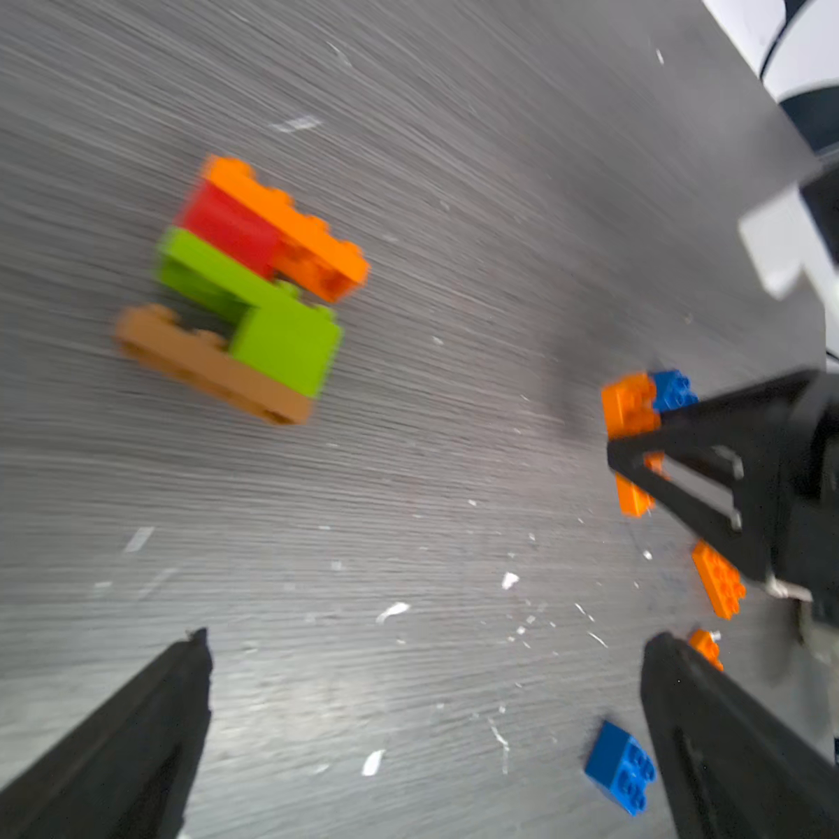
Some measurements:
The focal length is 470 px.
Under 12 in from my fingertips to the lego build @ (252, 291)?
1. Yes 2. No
1. Yes
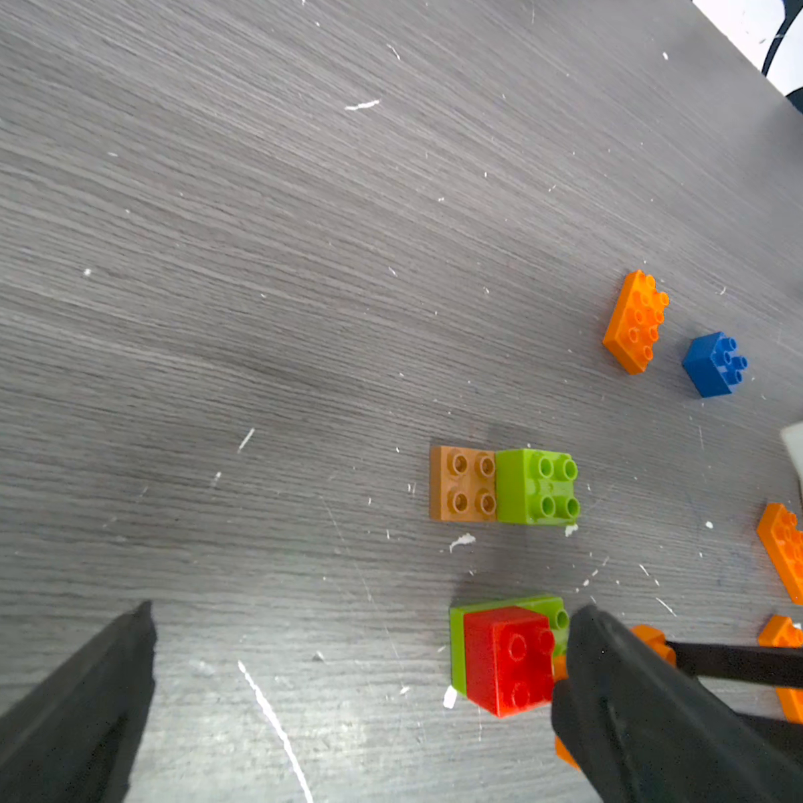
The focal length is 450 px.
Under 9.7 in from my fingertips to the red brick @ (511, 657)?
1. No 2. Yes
2. Yes
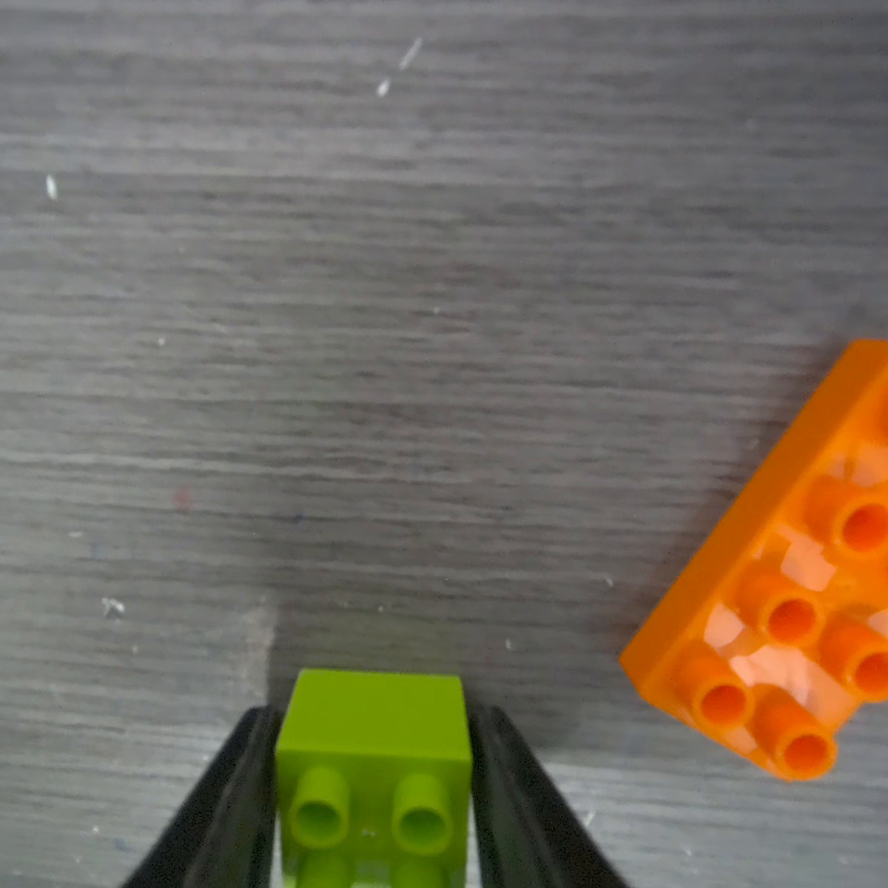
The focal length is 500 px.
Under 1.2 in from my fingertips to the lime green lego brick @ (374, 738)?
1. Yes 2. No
1. Yes
